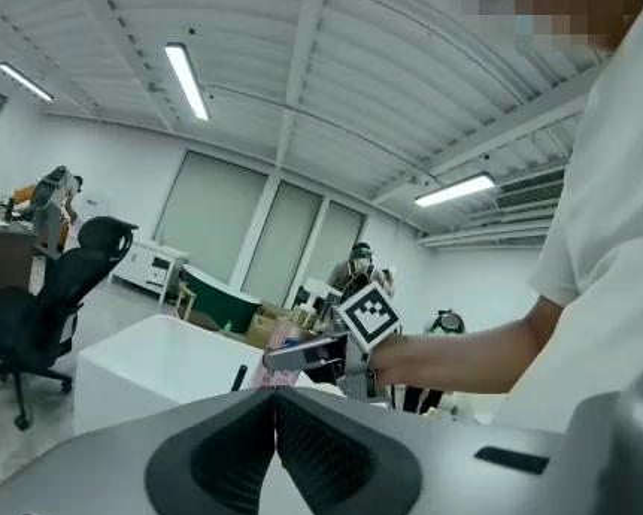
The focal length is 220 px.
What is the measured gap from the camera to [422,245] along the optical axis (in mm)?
4262

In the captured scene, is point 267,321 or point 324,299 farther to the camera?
point 267,321

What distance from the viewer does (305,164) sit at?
3.582 metres

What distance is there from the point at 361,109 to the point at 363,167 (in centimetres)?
113.6

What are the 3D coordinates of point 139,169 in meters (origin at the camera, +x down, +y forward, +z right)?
(-1.598, 2.936, -2.964)

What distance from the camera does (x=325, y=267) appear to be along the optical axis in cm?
384.8

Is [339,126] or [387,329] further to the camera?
[339,126]

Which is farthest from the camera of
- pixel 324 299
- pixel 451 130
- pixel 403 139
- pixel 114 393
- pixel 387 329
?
pixel 403 139

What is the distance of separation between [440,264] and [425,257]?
35.2 centimetres

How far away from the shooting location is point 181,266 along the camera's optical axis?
295.0cm

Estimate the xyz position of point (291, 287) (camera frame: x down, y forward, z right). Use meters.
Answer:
(0.491, 3.667, -0.485)

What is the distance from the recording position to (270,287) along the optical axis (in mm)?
3610

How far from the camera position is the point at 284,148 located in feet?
9.845

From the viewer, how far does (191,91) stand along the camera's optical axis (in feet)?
5.912

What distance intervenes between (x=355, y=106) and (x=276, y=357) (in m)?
2.542

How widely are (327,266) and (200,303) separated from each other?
7.002 ft

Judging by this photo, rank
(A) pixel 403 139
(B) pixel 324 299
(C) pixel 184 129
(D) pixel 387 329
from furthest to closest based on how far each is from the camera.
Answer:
(C) pixel 184 129, (A) pixel 403 139, (B) pixel 324 299, (D) pixel 387 329

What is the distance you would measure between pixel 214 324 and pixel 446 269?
3.780 m

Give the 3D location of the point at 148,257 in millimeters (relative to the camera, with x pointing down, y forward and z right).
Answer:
(-51, 2559, -2383)

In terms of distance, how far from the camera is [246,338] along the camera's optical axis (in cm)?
244.2

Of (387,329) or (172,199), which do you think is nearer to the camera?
(387,329)

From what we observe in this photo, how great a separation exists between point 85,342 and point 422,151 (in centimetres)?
374.2

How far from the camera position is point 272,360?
276 millimetres
